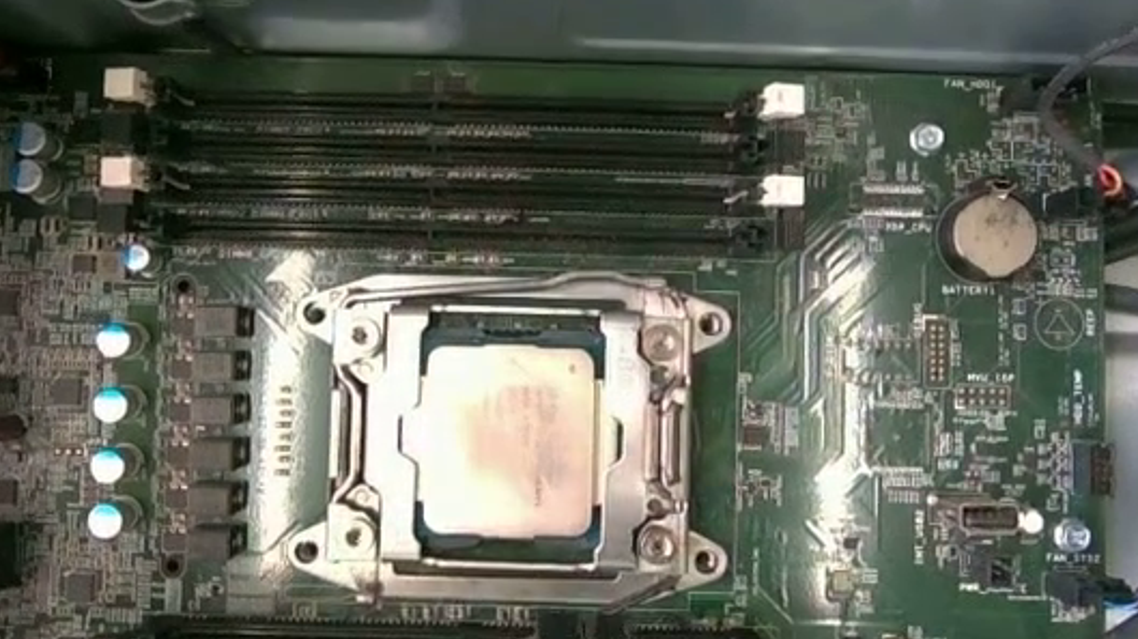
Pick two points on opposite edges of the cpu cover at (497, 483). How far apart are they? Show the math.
Actual size ≈ 7.6 cm
Opposite edges: (494, 603), (503, 278)
Apparent size = √((503 - 494)² + (603 - 278)²) = 325 px
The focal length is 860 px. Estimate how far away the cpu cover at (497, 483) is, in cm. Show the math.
Depth = focal length · actual size / apparent size = 860 · 7.6 / 325 = 20.1 cm
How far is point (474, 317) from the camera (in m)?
0.201
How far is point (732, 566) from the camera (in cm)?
20.1
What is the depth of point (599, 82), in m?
0.204
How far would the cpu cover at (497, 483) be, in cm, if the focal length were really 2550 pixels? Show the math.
Depth = focal length · actual size / apparent size = 2550 · 7.6 / 325 = 59.6 cm
